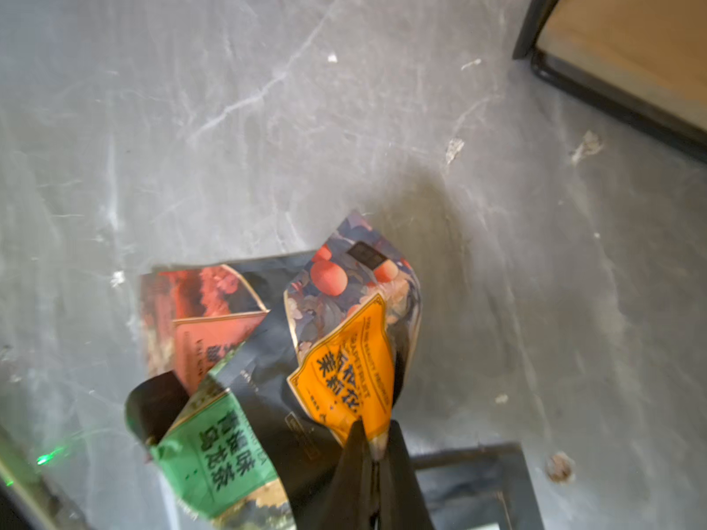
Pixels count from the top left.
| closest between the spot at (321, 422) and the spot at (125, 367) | the spot at (321, 422) |
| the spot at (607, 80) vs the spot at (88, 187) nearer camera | the spot at (607, 80) |
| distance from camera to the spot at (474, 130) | 10.7 cm |
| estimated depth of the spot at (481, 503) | 10.7 cm |
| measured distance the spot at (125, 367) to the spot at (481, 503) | 17.1 cm |
